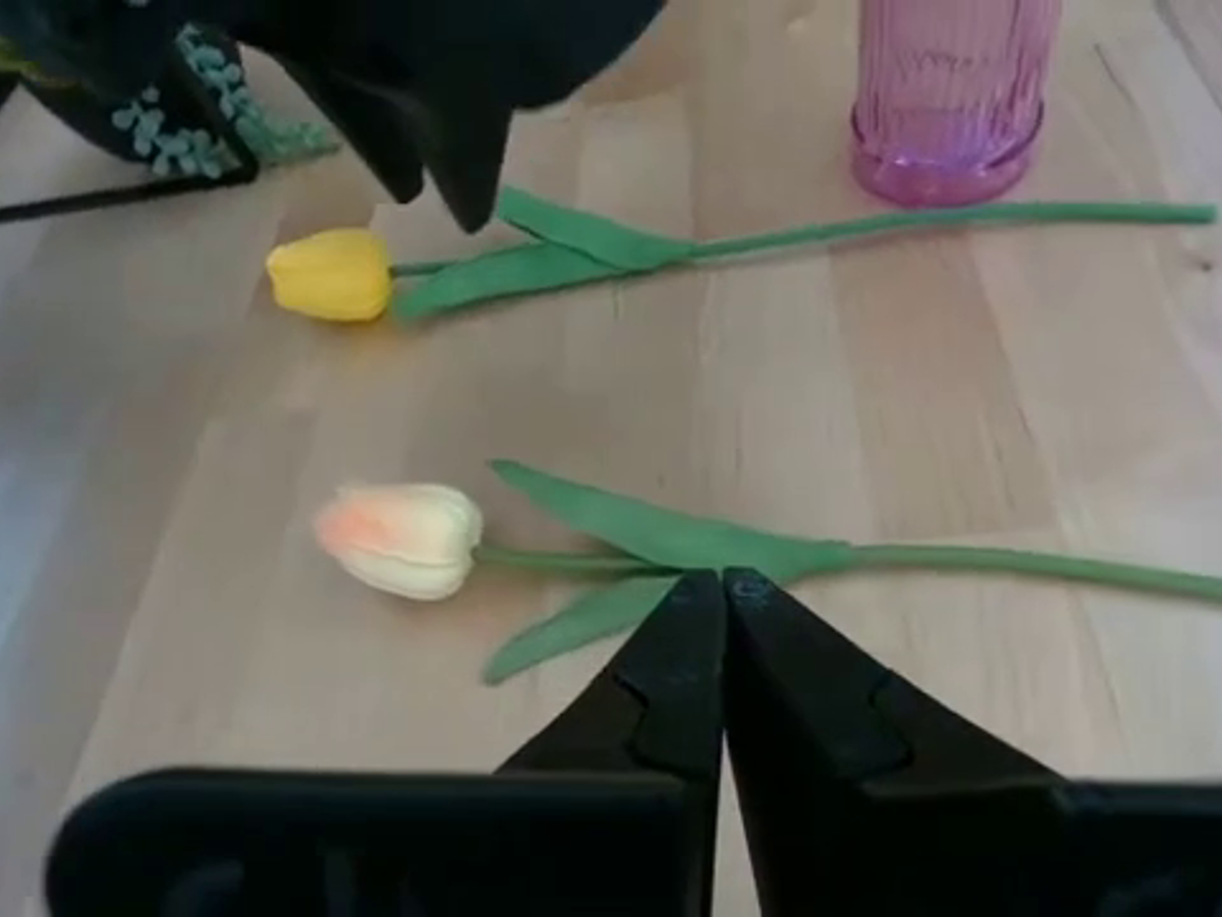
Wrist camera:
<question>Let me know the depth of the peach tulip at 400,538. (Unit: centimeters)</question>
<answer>Approximately 22.9 centimeters</answer>
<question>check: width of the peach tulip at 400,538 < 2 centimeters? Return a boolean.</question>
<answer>False</answer>
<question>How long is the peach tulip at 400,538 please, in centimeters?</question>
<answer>Approximately 4.7 centimeters</answer>
